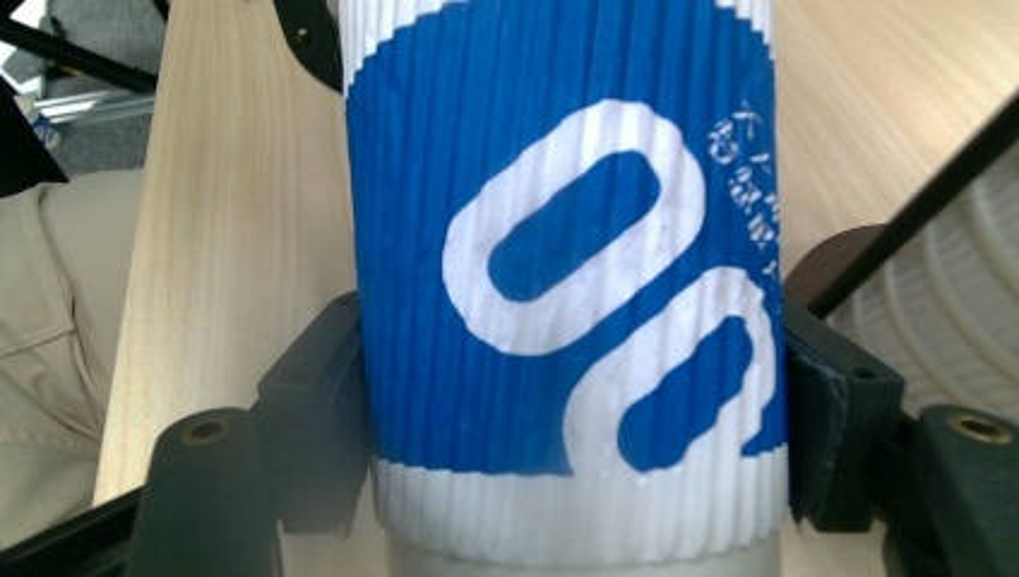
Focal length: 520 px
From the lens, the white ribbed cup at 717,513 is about 7.3 cm away.
